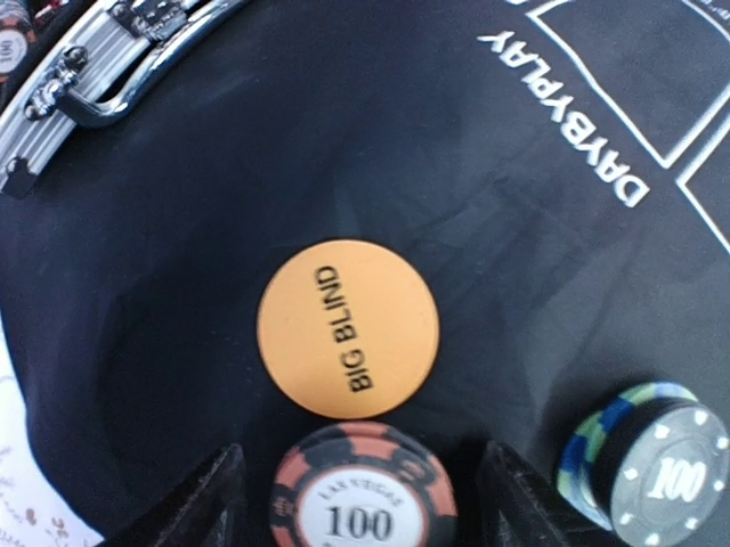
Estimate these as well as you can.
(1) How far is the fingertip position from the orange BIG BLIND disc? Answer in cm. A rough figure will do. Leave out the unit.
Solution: 4
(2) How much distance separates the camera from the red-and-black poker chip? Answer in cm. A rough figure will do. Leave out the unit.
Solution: 7
